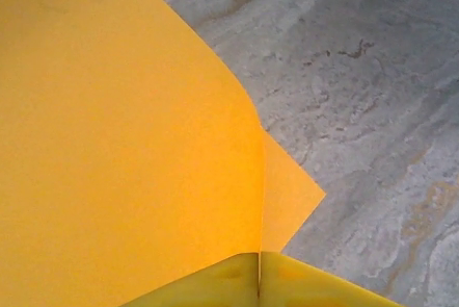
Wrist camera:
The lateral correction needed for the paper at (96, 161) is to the left.
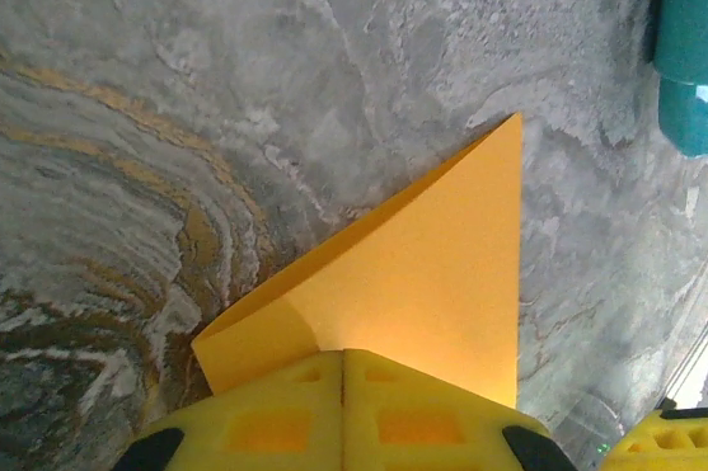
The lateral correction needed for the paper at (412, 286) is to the right.
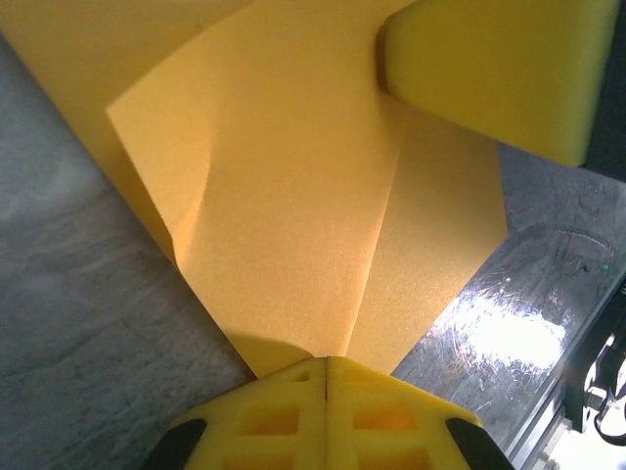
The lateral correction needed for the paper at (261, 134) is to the left.
